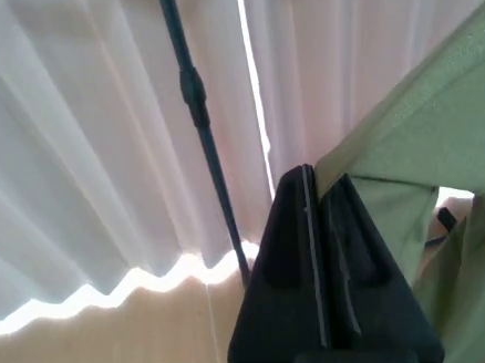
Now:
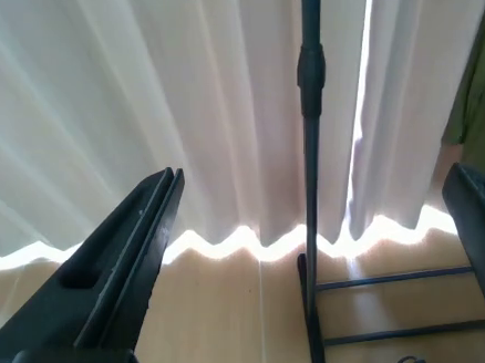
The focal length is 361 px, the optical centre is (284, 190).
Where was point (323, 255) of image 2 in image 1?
hidden
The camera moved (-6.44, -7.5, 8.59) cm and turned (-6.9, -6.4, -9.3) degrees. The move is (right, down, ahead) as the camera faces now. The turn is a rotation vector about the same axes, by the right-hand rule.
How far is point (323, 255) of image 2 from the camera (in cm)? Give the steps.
In image 1: hidden, so can't triangulate
Depth by eye ≈ 97.6 cm
